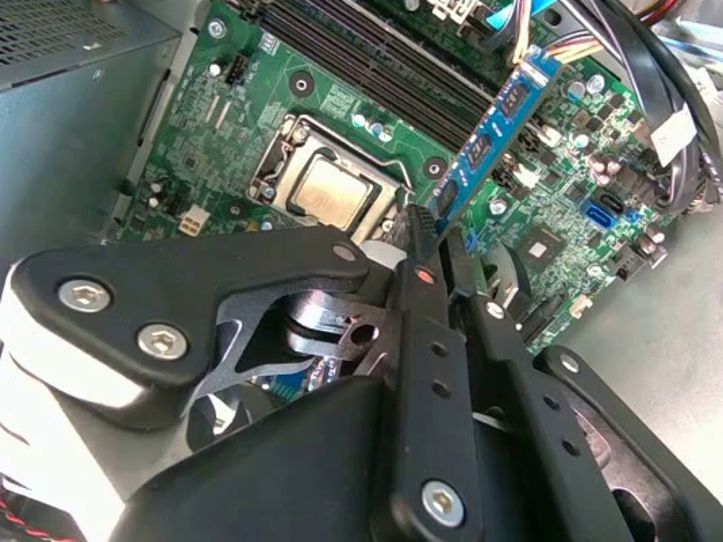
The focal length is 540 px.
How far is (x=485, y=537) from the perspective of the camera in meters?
0.07

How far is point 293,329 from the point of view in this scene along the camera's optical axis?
11.3 cm

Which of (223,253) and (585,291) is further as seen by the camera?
(585,291)

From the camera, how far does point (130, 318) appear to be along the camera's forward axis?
76mm

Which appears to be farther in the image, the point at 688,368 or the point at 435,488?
the point at 688,368

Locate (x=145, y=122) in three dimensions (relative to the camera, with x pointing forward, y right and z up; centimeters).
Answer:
(27.4, -10.8, 7.5)

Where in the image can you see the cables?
(633, 39)

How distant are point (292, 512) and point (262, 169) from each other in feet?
0.75

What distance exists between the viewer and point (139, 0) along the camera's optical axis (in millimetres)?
249

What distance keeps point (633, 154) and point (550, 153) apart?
0.158 ft

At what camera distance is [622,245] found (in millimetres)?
278

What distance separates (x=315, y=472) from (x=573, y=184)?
0.773 ft

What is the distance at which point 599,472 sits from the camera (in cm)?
8.3

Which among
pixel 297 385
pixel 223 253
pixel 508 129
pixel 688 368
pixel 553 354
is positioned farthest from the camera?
pixel 297 385

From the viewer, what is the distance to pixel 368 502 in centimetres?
6.9

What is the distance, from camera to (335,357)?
11.7cm

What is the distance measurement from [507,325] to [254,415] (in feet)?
0.59

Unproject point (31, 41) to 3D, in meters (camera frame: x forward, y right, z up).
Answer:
(0.173, -0.103, 0.072)
